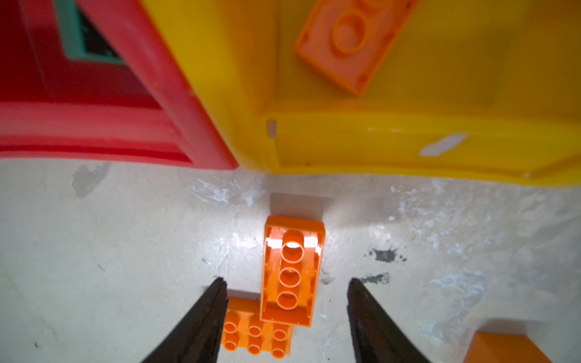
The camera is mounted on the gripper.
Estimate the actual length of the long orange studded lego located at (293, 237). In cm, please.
6.2 centimetres
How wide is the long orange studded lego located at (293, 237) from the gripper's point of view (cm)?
3.2 centimetres
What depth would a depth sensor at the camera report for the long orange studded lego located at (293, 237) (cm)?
10.8 centimetres
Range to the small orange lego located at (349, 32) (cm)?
7.9 centimetres
